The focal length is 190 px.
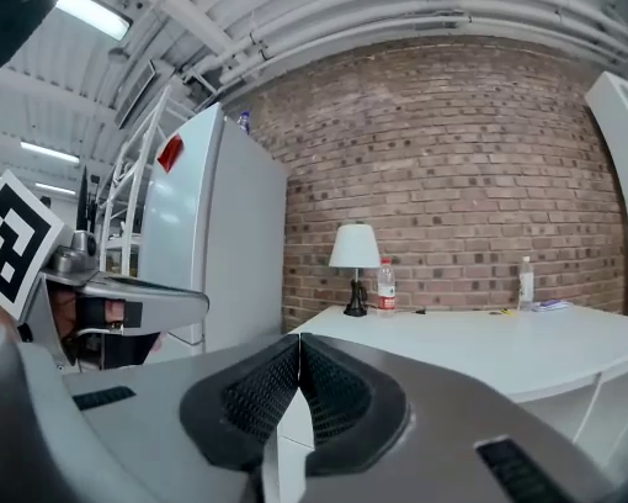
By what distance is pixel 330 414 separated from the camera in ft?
0.246

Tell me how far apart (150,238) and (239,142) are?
0.548 m

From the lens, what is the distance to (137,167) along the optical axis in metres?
0.682

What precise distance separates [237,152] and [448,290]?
1.058m

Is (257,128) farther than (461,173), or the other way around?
(257,128)

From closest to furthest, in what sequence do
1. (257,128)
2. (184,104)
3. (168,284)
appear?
(168,284) → (257,128) → (184,104)

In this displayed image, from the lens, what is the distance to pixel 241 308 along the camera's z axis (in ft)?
2.256

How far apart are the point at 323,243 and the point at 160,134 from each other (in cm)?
112.8

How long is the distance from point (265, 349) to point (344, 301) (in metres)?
0.859

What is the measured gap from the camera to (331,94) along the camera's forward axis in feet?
3.280

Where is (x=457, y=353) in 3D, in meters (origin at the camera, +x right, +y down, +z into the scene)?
(0.346, 0.246, 0.362)

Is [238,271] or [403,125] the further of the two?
[403,125]

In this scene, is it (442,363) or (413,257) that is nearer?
(442,363)

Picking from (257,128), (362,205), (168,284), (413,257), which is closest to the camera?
(168,284)

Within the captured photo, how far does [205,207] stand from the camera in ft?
1.706

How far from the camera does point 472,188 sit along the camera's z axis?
69.6 centimetres

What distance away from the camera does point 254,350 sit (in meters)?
0.086

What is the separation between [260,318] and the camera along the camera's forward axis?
79.9 cm

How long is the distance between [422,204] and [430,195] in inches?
2.19

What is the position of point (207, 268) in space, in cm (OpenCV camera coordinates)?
(-33.7, 5.6, 54.0)

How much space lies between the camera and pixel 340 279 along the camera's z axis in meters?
0.923

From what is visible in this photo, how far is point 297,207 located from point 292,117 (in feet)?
2.227

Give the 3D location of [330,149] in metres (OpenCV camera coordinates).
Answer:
(0.101, -0.581, 0.985)
